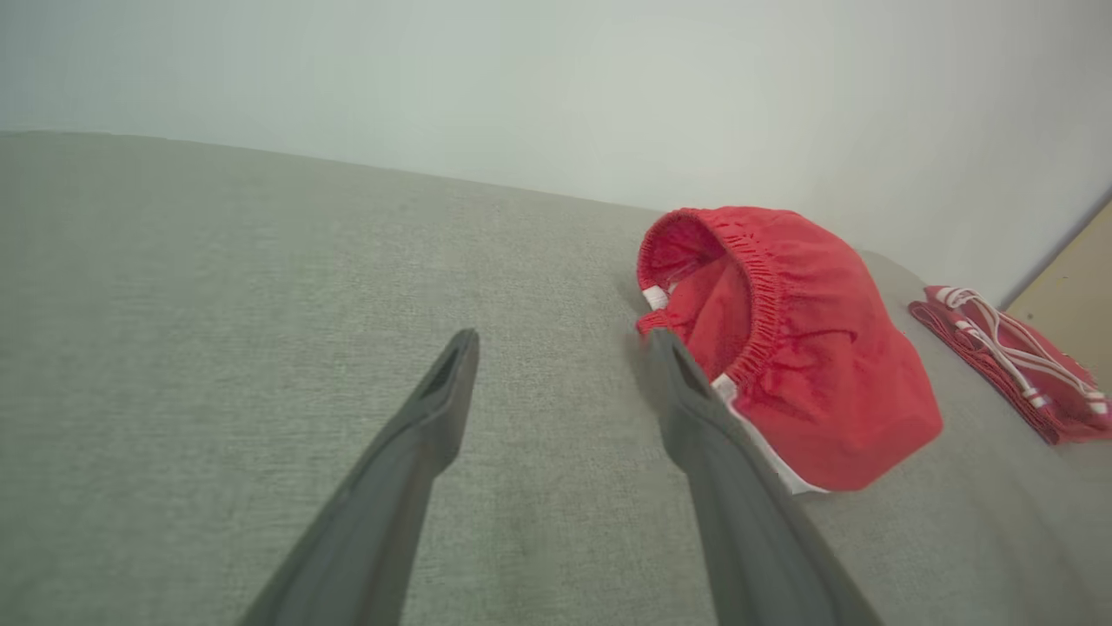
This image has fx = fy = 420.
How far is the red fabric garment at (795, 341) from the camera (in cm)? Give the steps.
Physical size ≈ 17.6 cm
Endpoints: (671, 213), (906, 455)
Size in the image = √((906 - 671)² + (455 - 213)²) = 337 px
Distance = focal length × physical size / size in the image = 420 × 17.6 / 337 = 21.9 cm
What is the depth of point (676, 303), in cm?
24.6
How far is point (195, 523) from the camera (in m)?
0.133
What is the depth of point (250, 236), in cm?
24.1
